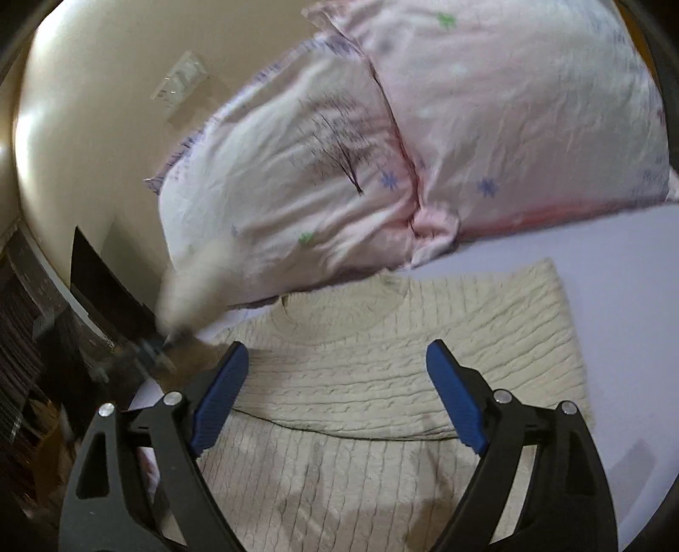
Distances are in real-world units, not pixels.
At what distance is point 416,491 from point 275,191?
13.82 inches

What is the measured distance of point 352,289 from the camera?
34.1 centimetres

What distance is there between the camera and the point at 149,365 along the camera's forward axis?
0.621ft

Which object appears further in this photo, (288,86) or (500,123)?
(288,86)

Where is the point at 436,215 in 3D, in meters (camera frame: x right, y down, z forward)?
(0.116, -0.078, 0.289)

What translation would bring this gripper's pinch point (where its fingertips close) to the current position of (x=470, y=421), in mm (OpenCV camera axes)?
(41, 9, -62)

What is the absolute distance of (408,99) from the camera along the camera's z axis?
0.236 meters

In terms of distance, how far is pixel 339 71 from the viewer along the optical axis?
0.812 feet

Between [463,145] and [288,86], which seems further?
[288,86]

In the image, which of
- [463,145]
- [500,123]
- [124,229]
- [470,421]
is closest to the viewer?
[470,421]

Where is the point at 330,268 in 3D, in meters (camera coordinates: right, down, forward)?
(-0.012, -0.016, 0.360)

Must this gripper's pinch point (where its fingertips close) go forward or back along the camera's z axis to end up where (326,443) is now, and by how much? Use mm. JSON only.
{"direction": "forward", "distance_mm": 66}

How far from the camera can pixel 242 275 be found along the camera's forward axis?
396mm

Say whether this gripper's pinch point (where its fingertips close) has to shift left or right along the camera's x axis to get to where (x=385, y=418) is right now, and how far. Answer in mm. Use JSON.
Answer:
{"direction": "right", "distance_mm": 37}

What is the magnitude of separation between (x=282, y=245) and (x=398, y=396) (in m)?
0.245

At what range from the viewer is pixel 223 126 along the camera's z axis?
30.4 centimetres

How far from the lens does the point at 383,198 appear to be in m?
0.310

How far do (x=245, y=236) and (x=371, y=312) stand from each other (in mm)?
209

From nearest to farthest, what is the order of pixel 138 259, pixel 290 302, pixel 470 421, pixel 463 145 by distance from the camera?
1. pixel 470 421
2. pixel 463 145
3. pixel 290 302
4. pixel 138 259

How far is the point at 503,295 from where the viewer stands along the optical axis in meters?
0.219

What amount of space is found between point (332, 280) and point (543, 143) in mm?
333

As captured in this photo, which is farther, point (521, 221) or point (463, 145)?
point (521, 221)

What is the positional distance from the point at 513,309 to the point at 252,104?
0.395m

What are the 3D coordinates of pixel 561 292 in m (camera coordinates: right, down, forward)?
(0.212, 0.011, 0.182)

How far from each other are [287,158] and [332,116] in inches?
2.98

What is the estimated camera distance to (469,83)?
7.08 inches

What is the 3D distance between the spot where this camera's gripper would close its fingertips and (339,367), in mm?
135
